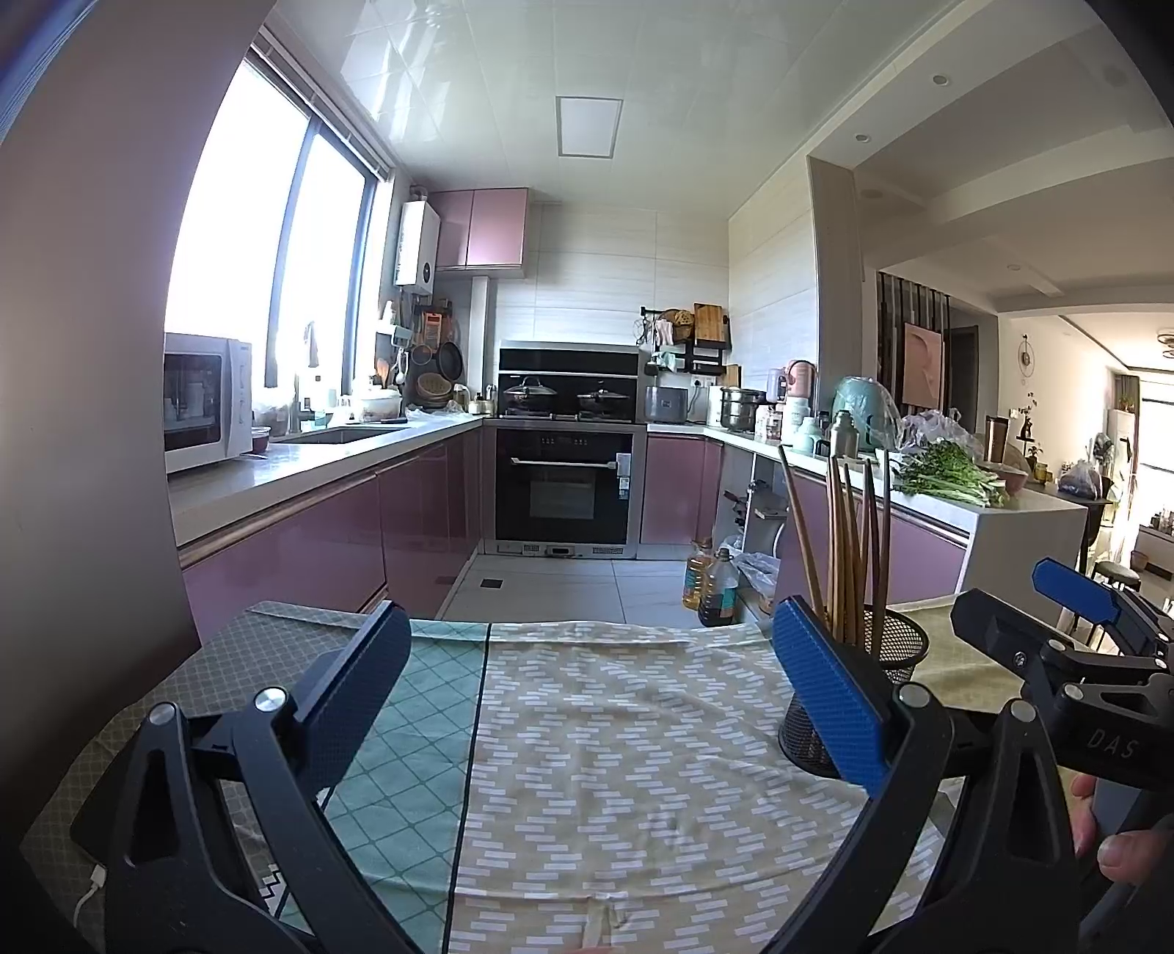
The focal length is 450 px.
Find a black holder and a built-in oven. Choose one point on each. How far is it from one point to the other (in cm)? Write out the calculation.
Black holder: at (902, 641), depth ≈ 24.4 cm
Built-in oven: at (564, 485), depth ≈ 251.4 cm
Difference across the image ≈ 36.7 cm
Depth difference = 251.4 - 24.4 = 227.0 cm
Straight-line distance = sqrt(difference across the image^2 + depth difference^2) = sqrt(36.7^2 + 227.0^2) = 229.9 cm
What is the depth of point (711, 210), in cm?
263.4
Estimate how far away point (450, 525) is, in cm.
192.0
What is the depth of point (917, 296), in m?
2.94
